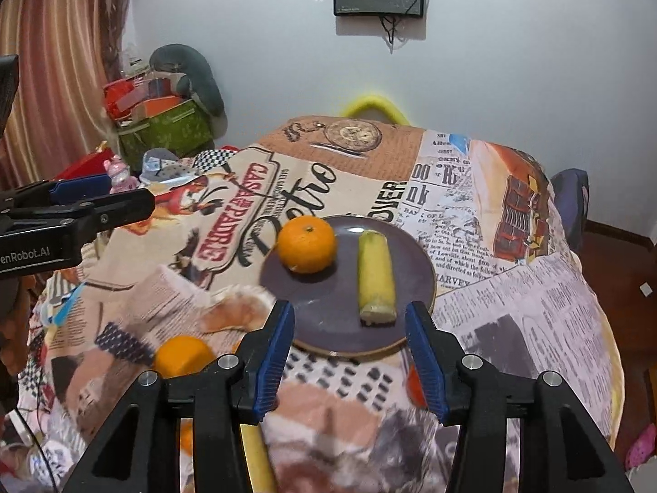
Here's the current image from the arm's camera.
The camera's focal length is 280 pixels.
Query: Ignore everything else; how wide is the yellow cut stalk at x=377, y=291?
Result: 3.6 centimeters
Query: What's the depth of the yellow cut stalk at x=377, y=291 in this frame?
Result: 27.0 centimeters
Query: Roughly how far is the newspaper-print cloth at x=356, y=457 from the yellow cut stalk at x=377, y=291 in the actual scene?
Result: 15.8 centimeters
